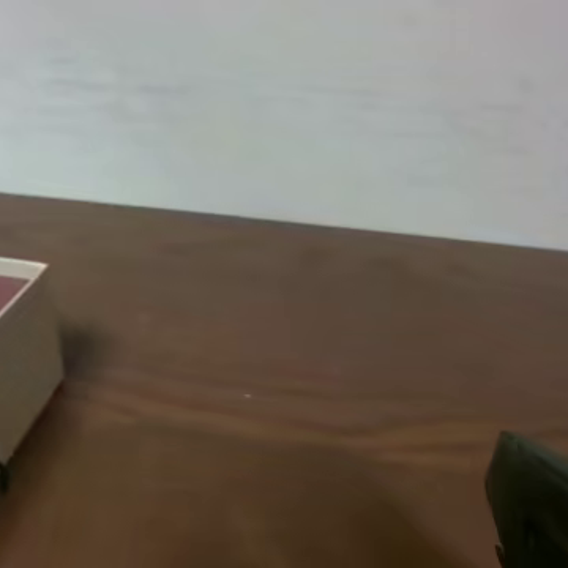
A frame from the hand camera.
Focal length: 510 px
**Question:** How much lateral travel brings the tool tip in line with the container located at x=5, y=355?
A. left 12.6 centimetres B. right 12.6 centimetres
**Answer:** A. left 12.6 centimetres

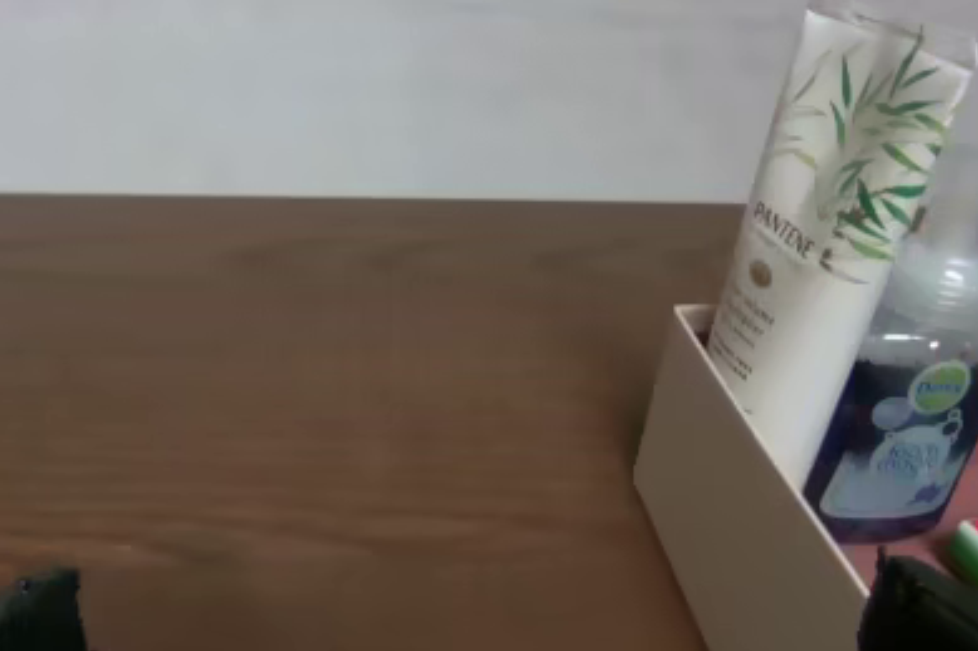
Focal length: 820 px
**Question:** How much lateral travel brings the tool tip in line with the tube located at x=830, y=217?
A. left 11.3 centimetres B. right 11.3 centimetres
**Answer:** B. right 11.3 centimetres

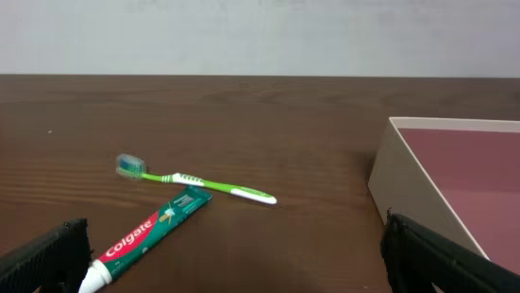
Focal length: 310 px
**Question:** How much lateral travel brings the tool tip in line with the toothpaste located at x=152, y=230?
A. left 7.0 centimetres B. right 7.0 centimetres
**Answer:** A. left 7.0 centimetres

